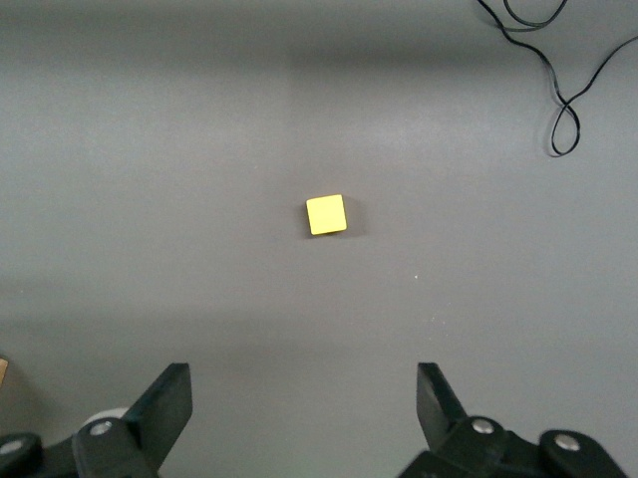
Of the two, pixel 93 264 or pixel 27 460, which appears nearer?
pixel 27 460

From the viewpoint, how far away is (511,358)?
23.84 inches

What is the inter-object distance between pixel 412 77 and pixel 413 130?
77 mm

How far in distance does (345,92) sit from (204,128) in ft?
0.724

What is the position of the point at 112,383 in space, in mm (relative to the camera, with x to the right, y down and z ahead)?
(-356, 244, 650)

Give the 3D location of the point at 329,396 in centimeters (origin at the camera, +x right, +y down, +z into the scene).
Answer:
(1.3, 25.7, 63.1)

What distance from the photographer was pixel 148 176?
0.604 m

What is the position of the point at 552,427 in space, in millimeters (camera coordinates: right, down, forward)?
(372, 302, 615)

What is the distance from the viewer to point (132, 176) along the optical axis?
0.605 meters

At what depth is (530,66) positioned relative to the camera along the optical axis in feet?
1.810

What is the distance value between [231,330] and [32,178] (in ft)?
1.324

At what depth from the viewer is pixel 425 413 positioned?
0.457ft

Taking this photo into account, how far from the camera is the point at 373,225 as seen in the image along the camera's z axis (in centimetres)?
59.2

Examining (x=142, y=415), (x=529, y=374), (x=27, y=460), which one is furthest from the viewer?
(x=529, y=374)

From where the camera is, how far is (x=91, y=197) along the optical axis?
613 millimetres

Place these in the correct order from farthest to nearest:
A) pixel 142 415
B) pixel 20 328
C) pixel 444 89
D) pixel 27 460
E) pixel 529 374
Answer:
pixel 20 328
pixel 529 374
pixel 444 89
pixel 142 415
pixel 27 460

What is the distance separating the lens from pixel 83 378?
65.2 centimetres

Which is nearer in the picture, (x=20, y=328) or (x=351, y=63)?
(x=351, y=63)

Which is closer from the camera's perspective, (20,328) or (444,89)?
(444,89)

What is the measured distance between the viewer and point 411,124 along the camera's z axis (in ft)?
1.874

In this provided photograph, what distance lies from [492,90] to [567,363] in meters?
0.439

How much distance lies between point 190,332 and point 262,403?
16.8 centimetres

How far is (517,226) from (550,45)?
0.862 feet
